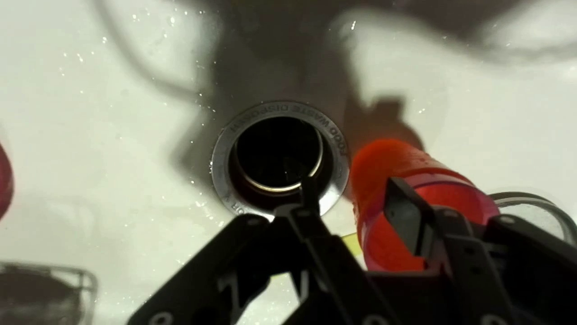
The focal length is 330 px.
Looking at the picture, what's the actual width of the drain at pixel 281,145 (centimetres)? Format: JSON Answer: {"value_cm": 10.9}
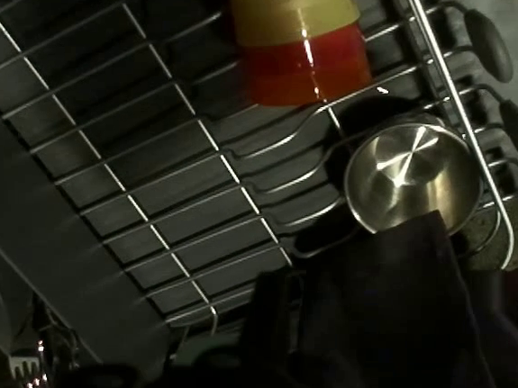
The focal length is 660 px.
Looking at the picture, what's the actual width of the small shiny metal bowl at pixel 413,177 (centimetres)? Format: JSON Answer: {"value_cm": 9.0}
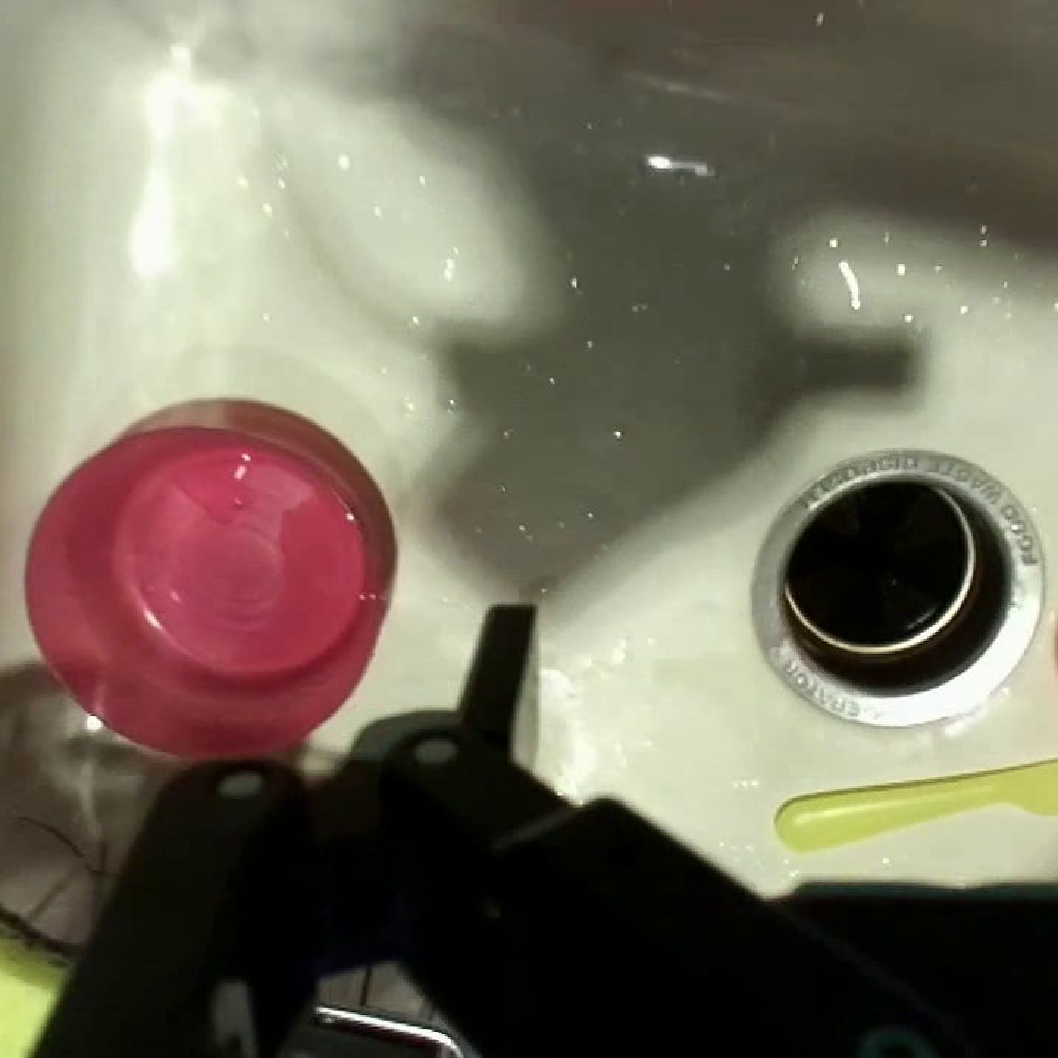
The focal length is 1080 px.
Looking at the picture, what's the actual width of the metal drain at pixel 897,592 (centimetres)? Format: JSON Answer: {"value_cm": 11.3}
